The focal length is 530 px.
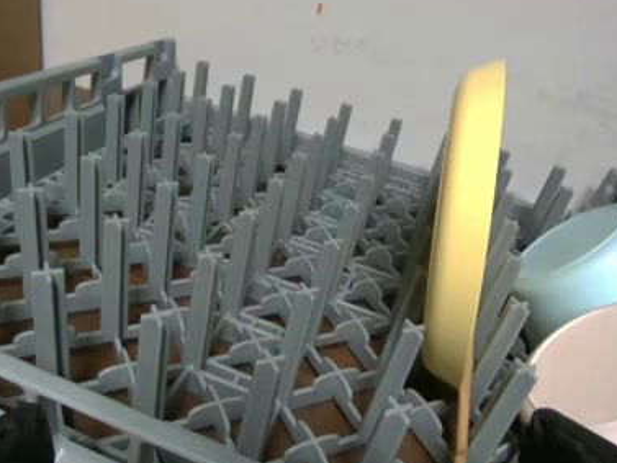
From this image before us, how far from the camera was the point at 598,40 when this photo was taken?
514 millimetres

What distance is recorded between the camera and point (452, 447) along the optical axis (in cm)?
30.8

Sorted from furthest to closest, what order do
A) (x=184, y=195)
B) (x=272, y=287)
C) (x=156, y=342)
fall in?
(x=184, y=195) > (x=272, y=287) > (x=156, y=342)

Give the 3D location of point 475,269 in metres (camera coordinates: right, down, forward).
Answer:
(0.072, 0.016, 0.233)

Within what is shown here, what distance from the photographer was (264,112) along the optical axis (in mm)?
637

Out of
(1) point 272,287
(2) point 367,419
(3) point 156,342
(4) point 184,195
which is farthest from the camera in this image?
(4) point 184,195

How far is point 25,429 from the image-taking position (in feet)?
0.277

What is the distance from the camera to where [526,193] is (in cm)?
59.2

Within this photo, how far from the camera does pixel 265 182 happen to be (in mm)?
543

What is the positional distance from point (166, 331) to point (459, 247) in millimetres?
131

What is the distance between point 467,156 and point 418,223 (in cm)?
27.2

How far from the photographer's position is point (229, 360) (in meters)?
0.319

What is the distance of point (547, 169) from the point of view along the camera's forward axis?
0.576m

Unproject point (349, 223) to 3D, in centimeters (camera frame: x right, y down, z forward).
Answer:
(3.1, -0.6, 41.2)

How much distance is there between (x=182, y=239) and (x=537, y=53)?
15.35 inches

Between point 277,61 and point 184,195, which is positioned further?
point 277,61

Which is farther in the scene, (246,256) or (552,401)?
(246,256)

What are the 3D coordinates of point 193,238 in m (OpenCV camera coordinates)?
(-0.087, 0.005, 0.402)

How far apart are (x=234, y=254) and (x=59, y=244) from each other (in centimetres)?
15.3

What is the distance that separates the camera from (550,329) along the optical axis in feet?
1.124

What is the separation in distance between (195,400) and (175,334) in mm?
49

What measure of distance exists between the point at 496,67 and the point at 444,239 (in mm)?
91

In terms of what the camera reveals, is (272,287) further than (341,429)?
Yes
